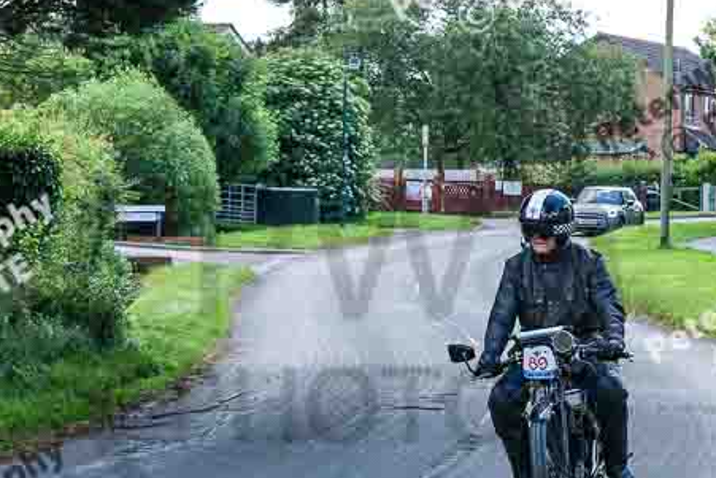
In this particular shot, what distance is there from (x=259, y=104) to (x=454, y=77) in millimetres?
20775

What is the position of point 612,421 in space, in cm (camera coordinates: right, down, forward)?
(144, 104, 841)

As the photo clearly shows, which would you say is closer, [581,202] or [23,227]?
[23,227]

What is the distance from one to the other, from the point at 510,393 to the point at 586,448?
0.61 meters

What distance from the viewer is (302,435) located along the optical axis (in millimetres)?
12318

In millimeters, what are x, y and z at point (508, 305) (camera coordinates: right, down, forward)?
(863, 382, 8485)

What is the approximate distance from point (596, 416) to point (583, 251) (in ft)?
3.11

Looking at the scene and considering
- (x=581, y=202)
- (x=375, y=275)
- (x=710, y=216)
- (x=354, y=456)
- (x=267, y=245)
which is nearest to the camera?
(x=354, y=456)

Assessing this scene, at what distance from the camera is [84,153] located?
1966 centimetres

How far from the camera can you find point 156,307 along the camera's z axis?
2229 cm

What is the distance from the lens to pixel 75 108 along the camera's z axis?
3692 centimetres

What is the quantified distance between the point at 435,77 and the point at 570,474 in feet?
203

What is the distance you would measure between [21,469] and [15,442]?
1.21 m

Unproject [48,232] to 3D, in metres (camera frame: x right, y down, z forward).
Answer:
(-3.64, -0.07, 17.39)

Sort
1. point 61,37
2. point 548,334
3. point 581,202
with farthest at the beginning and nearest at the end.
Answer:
point 581,202
point 61,37
point 548,334

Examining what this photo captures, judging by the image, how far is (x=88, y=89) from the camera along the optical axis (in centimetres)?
3820

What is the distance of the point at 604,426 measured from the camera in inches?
332

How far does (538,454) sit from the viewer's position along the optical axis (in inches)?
298

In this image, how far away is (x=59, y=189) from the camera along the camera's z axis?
18.4m

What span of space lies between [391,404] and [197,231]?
27.0 metres

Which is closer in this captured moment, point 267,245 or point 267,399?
point 267,399

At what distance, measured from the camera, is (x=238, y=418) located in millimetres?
13423
